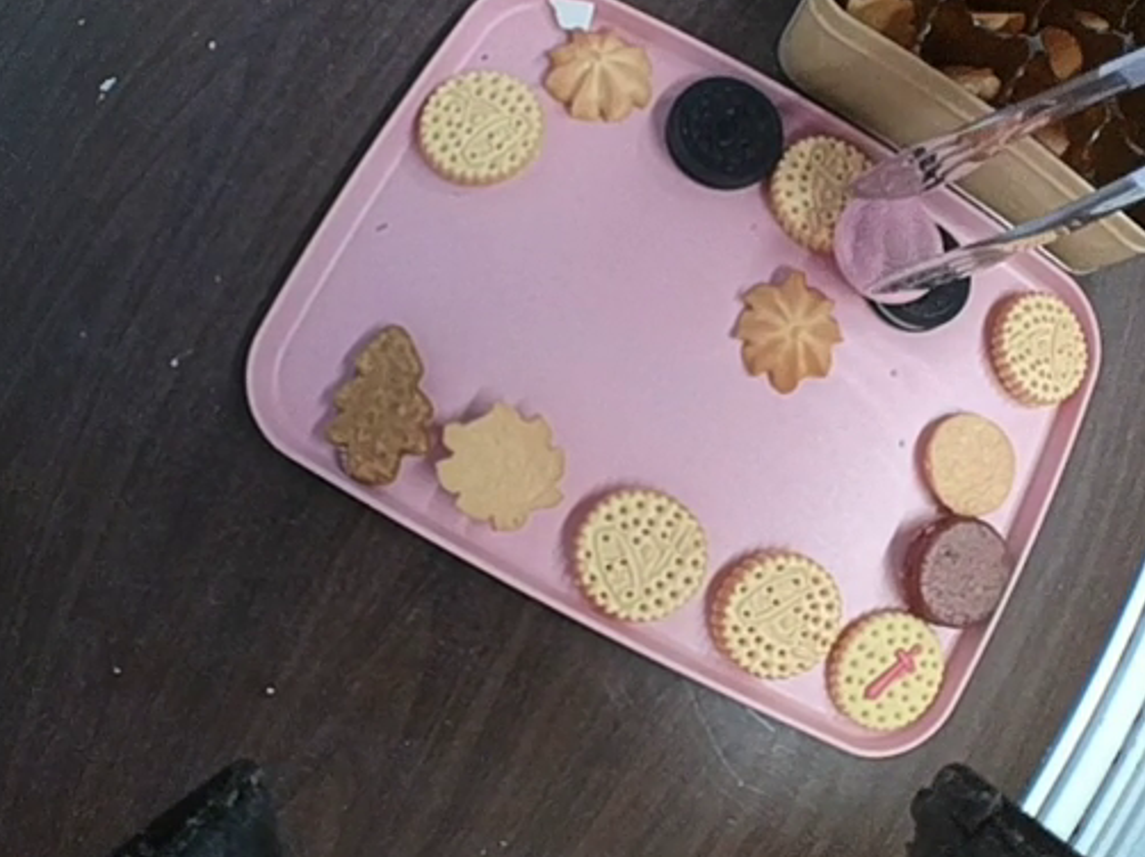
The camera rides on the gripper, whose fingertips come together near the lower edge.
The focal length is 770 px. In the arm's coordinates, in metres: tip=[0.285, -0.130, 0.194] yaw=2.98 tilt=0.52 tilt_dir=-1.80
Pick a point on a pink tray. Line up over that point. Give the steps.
Pink tray: pixel (566, 290)
Where the gripper would land: (580, 620)
Error right in the image ≈ -0.005 m
Error up in the image ≈ 0.120 m
Image right, in the arm's axes = (cos(yaw), sin(yaw)) = (cos(2.98), sin(2.98)) = (-0.987, 0.161)
Image up, in the arm's axes = (-sin(yaw), cos(yaw)) = (-0.161, -0.987)
Move = error right × image right + error up × image up = -0.005 × (-0.987, 0.161) + 0.120 × (-0.161, -0.987) = (-0.014, -0.119) m
Target = tip + move = (0.285, -0.130) + (-0.014, -0.119) = (0.271, -0.249) m
Distance to move = √((-0.014)² + (-0.119)²) = 0.120 m
Lined up before moving (within 0.02 m)? 0.120 ≥ 0.02, so no
